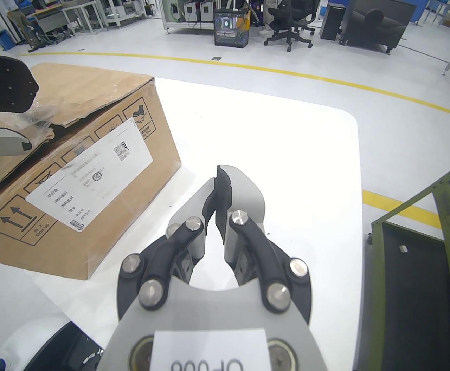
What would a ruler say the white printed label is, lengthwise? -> 12.8 centimeters
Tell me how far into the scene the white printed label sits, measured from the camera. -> 17.8 centimeters
